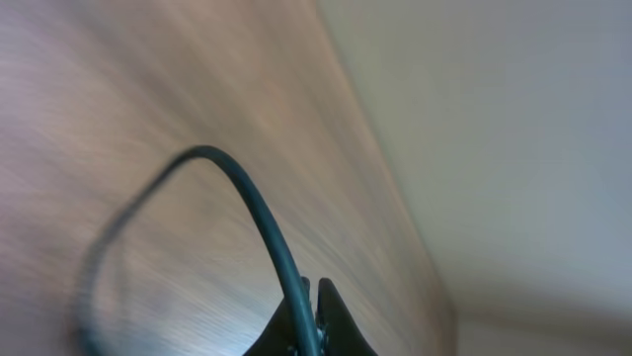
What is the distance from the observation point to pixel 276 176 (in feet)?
1.04

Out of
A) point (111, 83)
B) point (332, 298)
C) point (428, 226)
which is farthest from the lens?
point (428, 226)

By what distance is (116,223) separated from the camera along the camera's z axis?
0.19 metres

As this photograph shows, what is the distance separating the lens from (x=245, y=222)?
27.6 centimetres

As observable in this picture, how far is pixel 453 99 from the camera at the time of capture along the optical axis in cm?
44.6

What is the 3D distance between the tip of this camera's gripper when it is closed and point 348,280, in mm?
350

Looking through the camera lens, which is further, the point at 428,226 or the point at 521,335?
the point at 521,335

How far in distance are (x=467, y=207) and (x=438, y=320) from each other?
389 mm

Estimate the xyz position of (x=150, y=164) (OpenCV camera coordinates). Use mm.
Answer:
(-108, -9, 208)

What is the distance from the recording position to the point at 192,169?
0.23 m

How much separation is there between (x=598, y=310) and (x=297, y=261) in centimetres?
84.2

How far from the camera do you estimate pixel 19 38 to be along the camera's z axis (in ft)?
0.51

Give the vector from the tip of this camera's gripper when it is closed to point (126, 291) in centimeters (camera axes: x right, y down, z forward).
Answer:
(-11.3, 3.4, 9.5)

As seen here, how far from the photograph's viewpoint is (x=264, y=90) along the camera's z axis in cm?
30.8

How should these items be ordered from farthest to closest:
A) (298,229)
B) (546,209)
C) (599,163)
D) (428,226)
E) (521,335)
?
1. (521,335)
2. (428,226)
3. (546,209)
4. (599,163)
5. (298,229)

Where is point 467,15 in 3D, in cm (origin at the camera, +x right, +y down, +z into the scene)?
(17.0, -18.4, 35.6)

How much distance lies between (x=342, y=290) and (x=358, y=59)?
1.021ft

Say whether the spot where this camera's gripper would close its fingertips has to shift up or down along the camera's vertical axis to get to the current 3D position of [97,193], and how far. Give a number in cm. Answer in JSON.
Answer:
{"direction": "up", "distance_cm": 2.6}

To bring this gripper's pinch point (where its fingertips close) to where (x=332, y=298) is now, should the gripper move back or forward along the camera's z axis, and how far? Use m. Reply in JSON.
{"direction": "back", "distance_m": 0.018}

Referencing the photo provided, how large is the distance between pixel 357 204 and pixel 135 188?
322 millimetres

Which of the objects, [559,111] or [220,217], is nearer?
[220,217]

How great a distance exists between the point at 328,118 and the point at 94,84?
10.61 inches

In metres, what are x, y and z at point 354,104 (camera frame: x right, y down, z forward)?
(0.055, -0.110, 0.475)

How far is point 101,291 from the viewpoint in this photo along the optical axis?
0.18m

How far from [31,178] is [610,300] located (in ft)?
3.30

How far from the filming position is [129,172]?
0.644 ft

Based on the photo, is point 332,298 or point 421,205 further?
point 421,205
